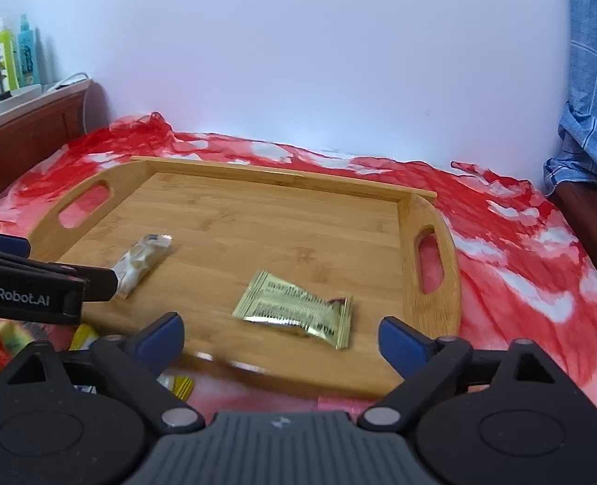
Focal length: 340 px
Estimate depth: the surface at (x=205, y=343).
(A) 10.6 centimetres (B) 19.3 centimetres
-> B
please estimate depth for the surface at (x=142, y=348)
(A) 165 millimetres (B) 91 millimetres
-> B
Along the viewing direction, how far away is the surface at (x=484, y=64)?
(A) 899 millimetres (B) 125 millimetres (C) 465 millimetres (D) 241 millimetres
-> C
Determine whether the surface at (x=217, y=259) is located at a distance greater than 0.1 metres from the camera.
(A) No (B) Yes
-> B
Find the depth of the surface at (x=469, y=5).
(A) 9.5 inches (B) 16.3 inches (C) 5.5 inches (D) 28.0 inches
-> B
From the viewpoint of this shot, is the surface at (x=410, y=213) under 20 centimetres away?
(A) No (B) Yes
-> A
